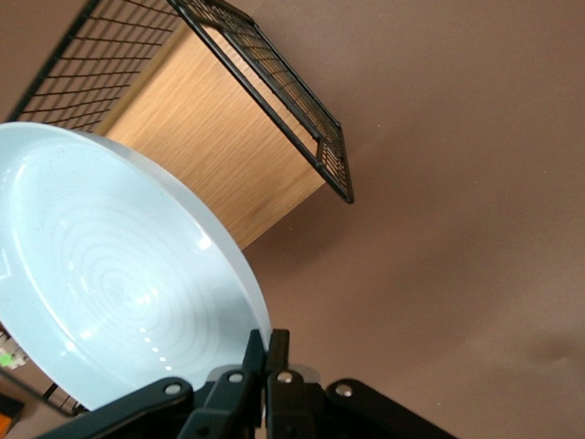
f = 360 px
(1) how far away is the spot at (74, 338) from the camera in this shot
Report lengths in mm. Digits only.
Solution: 200
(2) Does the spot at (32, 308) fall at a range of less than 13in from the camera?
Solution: Yes
